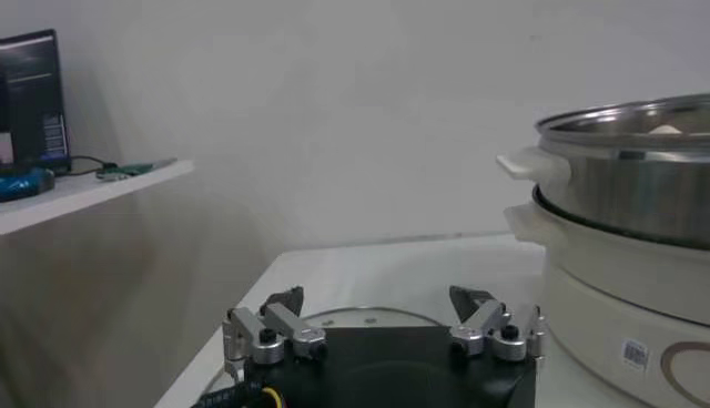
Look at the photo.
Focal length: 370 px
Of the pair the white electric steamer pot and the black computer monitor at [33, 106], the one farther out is the black computer monitor.
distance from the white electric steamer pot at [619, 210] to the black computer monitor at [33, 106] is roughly 35.9 inches
